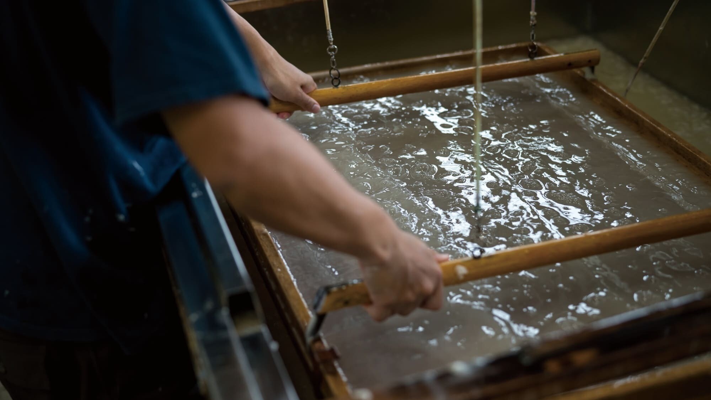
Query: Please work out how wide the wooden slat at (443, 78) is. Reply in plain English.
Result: Roughly 0.1 feet.
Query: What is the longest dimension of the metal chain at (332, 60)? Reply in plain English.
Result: About 0.4 feet, I think.
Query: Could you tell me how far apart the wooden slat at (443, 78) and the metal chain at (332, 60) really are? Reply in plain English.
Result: Straight line: 0.8 feet.
